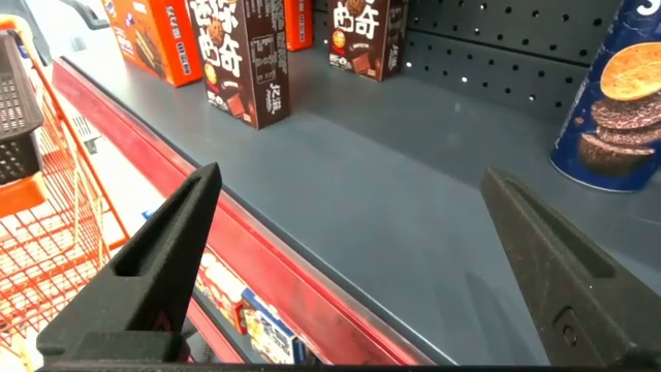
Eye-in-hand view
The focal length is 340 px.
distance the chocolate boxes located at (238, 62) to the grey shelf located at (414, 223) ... 22 centimetres
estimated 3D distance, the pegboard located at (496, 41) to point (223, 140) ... 32 centimetres
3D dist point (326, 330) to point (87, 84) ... 44 centimetres
